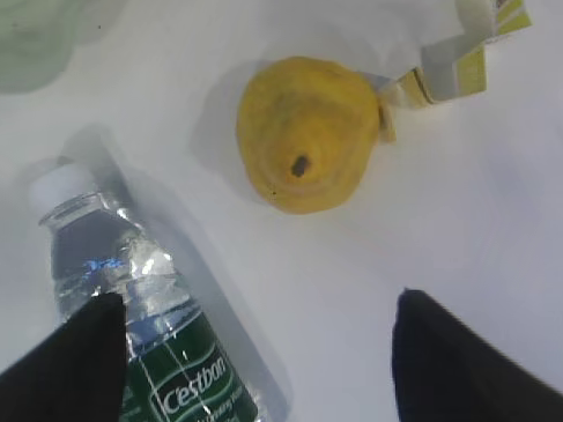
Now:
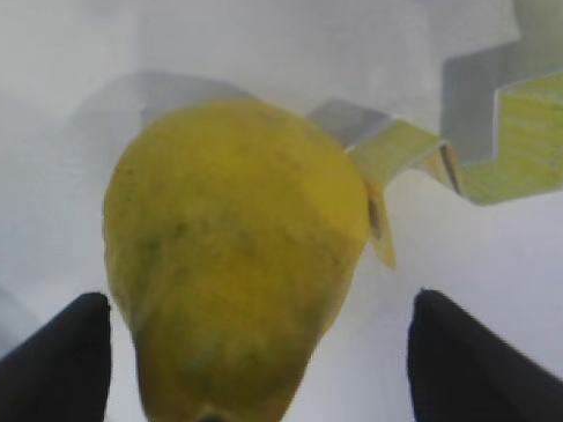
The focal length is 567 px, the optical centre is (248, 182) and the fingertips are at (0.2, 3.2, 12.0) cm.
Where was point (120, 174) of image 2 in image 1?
[245, 96]
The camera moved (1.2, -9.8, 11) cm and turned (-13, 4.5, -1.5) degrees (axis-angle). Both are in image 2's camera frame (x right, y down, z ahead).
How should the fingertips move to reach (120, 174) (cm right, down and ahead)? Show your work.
Match in image 1: (245, 96)
Lens distortion: small
Corrected for the turn = (245, 96) rotated by (13, -4.5, 1.5) degrees = (203, -44)
Shift in y = -44 - 174 = -218 px
Pixels from centre = -44 - 182 = -226 px
Depth = (focal length * move down - pixels from centre * move ahead) / shift = (567 * (-9.8) - (-226) * 11) / (-218) = (-5556.6 - (-2486)) / (-218) = -3070.6 / (-218) = 14.1 cm
Right of the camera = (x - centre x) * depth / focal length = (120 - 248) * 14.1 / 567 = -3.2 cm
Down from the camera = (y - centre y) * depth / focal length = (174 - 182) * 14.1 / 567 = -0.2 cm
Offset = (right, down, depth) - fingertips = (-3.2, -0.2, 14.1) - (0.2, 3.2, 12.0) = (-3.4, -3.4, 2.1) cm
Would the fingertips close on that exact spot? no
